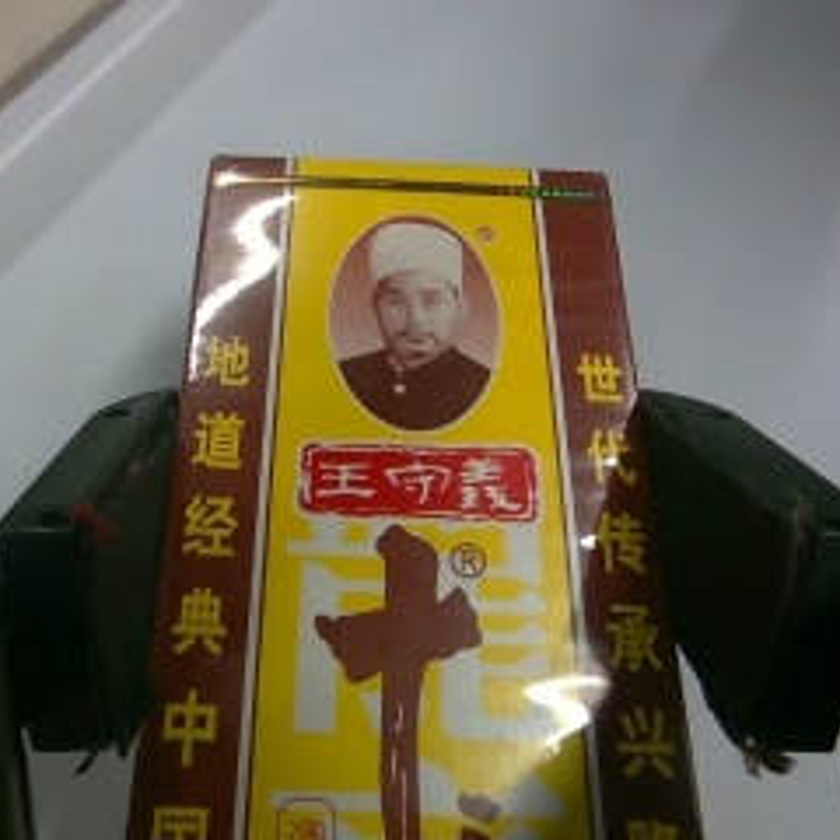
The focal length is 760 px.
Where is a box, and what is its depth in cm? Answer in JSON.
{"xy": [414, 652], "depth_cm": 7.4}
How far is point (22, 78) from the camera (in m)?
0.176
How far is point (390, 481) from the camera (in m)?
0.082
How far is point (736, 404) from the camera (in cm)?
14.6
